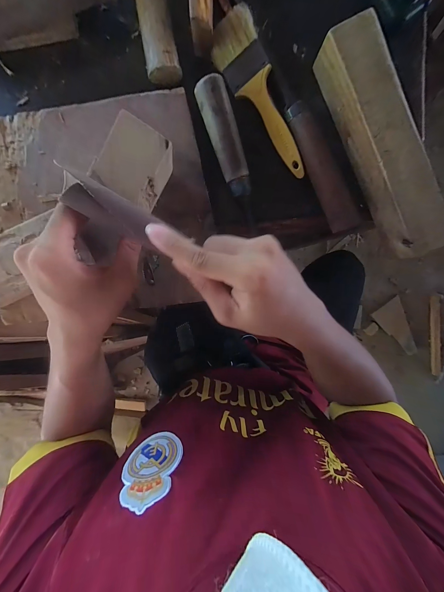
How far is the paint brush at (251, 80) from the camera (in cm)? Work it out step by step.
Opposite edges: (233, 7), (299, 178)
True span parallel to the image plane ≈ 20.1 cm
Span in pixels = √((299 − 233)² + (178 − 7)²) = 183 px
Focal length ≈ 240 px
Distance from the camera = focal length × true span ÷ span in pixels = 240 × 20.1 ÷ 183 = 26.4 cm
